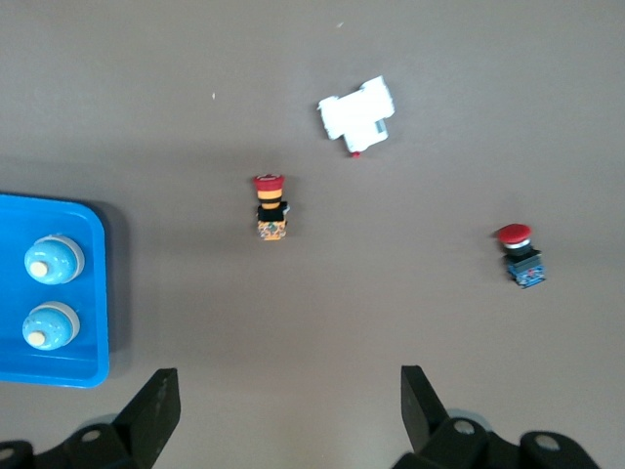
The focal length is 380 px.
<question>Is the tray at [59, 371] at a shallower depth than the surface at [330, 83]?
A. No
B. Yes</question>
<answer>A.</answer>
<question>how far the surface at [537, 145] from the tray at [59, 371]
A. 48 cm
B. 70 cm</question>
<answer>B.</answer>
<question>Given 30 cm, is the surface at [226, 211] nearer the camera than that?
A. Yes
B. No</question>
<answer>B.</answer>
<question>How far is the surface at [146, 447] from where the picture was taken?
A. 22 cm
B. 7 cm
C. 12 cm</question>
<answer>C.</answer>
